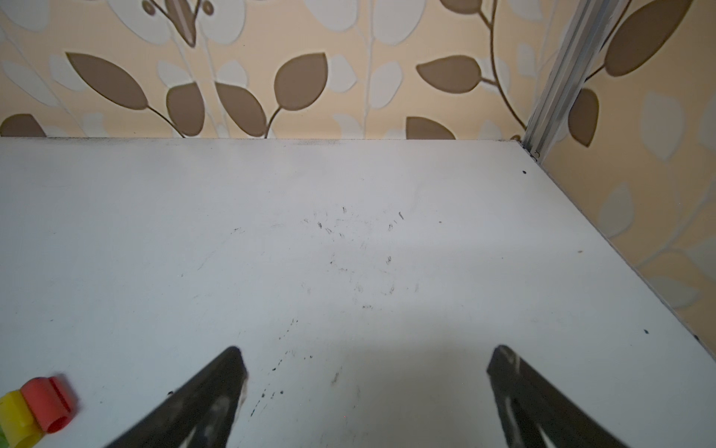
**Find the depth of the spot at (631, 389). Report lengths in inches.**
Somewhere near 6.9 in.

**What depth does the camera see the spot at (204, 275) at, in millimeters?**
Close to 245 mm.

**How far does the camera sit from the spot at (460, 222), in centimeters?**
It's about 29.9 cm away.

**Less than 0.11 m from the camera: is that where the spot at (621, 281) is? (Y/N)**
N

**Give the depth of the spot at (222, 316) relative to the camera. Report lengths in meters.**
Maybe 0.215 m.

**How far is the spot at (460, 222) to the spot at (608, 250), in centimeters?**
I get 15.1 cm.

